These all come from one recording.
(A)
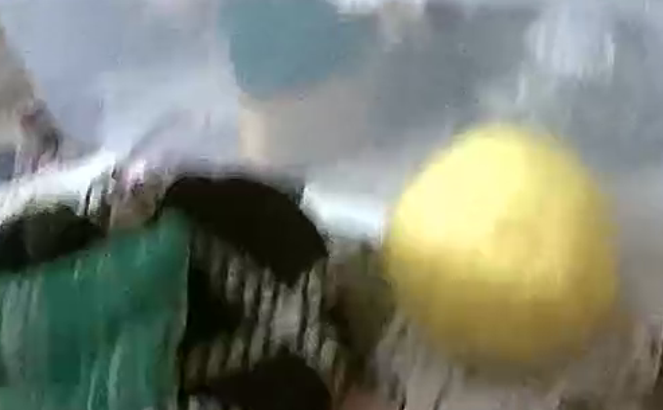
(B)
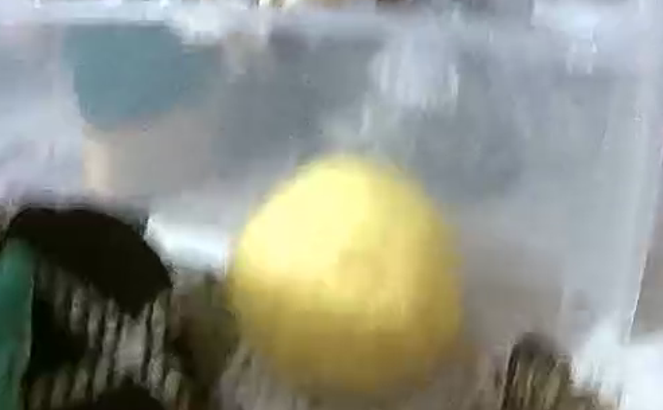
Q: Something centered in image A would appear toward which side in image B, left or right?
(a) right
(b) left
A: (b) left
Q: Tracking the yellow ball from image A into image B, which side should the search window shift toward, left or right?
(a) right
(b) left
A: (b) left
